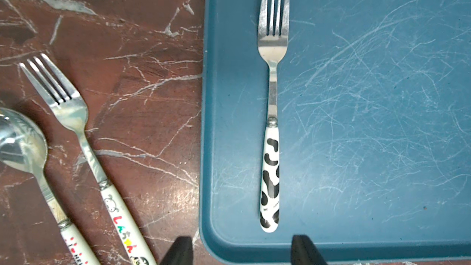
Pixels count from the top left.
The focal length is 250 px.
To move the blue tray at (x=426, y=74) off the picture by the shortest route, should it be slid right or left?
Right
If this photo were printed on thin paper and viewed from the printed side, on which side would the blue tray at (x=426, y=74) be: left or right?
Right
